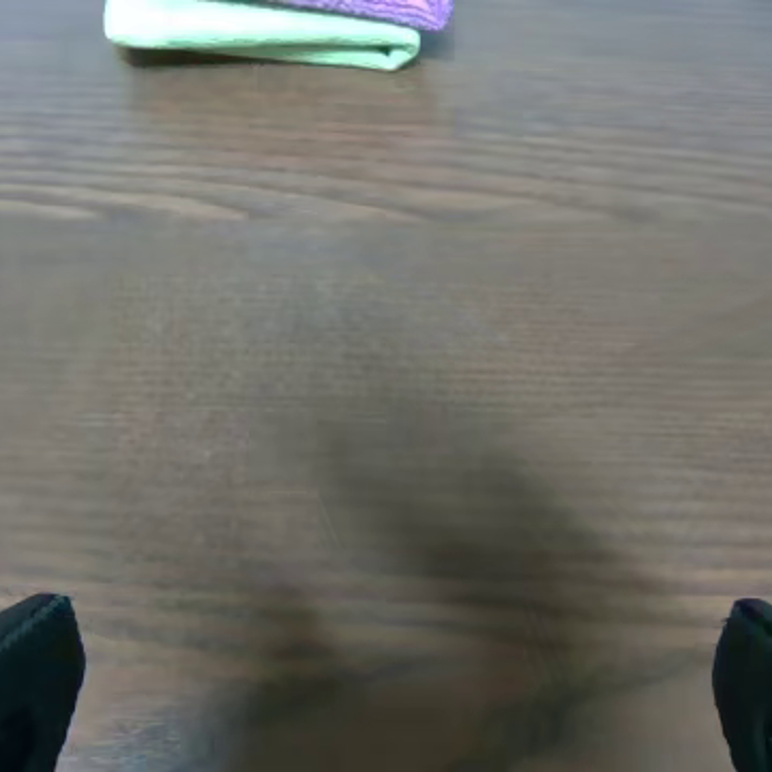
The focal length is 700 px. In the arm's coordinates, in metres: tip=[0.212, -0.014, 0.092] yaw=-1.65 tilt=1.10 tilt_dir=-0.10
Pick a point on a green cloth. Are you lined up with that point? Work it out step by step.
Green cloth: at (374, 50)
Spot straight below the gripper: (367, 758)
Gap right in the image: about -0.006 m
Gap up in the image: about 0.324 m
Image right, in the arm's axes = (cos(yaw), sin(yaw)) = (cos(-1.65), sin(-1.65)) = (-0.079, -0.997)
Image up, in the arm's axes = (-sin(yaw), cos(yaw)) = (0.997, -0.079)
Move = gap right * image right + gap up * image up = -0.006 * (-0.079, -0.997) + 0.324 * (0.997, -0.079) = (0.324, -0.020) m
Goal = tip + move = (0.212, -0.014) + (0.324, -0.020) = (0.536, -0.034) m
Distance to move = sqrt(0.324^2 + (-0.020)^2) = 0.325 m
Lined up (within 0.02 m)? 0.325 >= 0.02, so no
